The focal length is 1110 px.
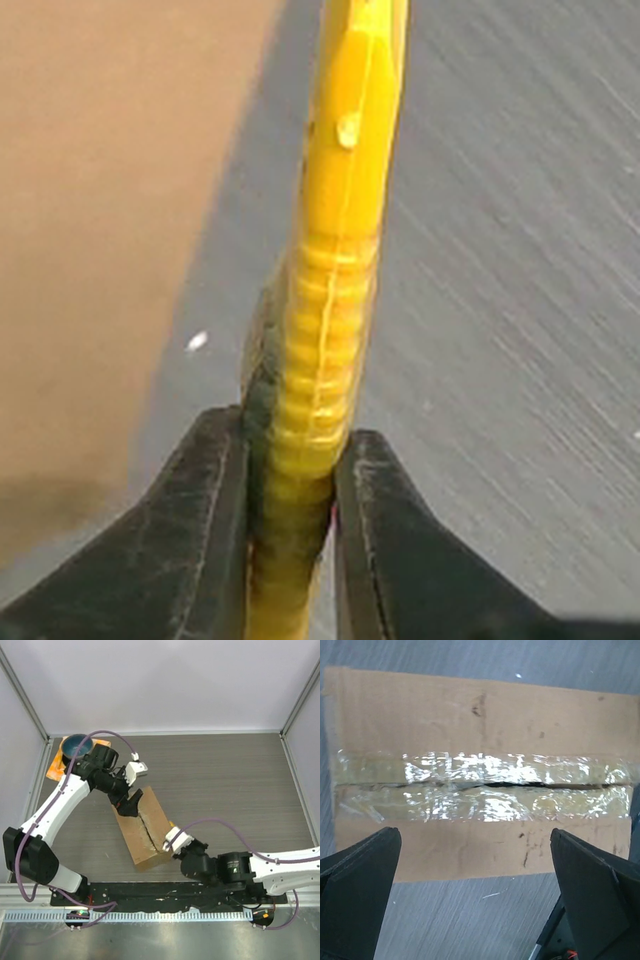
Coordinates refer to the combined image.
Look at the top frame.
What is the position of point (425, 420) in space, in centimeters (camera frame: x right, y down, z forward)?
(3.5, 3.3, 36.6)

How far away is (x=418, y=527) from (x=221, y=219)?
0.26 m

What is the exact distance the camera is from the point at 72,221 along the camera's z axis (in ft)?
0.70

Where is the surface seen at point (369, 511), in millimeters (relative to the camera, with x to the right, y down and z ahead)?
(5, 19, 109)

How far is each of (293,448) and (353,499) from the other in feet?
0.05

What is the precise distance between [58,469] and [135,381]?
23 mm

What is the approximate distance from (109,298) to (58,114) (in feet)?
0.13

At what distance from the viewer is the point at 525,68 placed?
43.3 cm

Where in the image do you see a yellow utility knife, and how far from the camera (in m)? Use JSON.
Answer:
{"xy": [332, 253], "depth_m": 0.115}

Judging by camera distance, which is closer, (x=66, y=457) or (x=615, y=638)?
(x=615, y=638)

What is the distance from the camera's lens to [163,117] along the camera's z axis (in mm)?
230

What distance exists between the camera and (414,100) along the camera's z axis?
40.3cm

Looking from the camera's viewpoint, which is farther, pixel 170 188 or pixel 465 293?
pixel 465 293

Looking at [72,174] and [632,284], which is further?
[632,284]

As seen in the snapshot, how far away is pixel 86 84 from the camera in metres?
0.23

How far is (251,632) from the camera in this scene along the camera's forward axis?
13.1cm

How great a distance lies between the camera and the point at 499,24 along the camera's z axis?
1.423 feet

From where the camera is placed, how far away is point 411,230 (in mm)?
386
